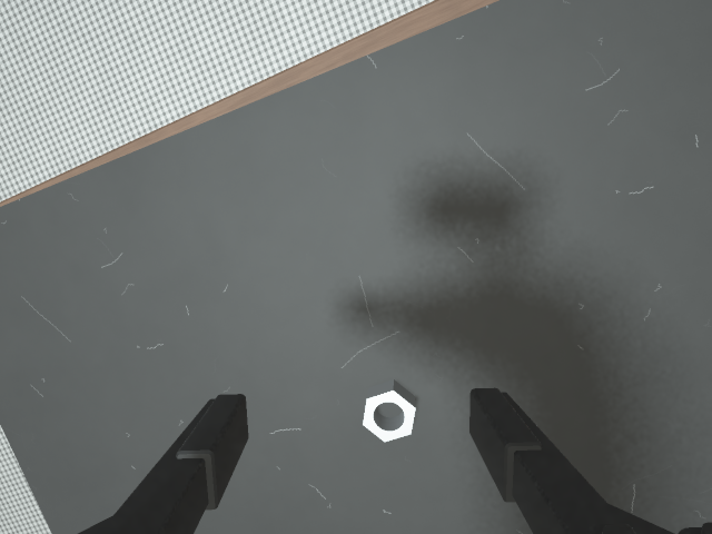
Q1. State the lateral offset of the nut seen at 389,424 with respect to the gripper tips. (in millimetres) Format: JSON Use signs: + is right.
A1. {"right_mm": 23}

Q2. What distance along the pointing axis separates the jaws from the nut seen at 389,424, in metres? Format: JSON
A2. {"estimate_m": 0.147}

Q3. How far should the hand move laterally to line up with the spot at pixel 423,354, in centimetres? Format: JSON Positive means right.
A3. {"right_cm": 4.5}

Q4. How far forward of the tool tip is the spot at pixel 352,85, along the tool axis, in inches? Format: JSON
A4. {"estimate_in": 6.2}

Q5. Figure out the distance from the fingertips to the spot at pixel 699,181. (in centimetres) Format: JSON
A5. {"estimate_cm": 25.2}

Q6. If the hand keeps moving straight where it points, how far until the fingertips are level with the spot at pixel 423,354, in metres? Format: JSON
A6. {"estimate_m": 0.153}

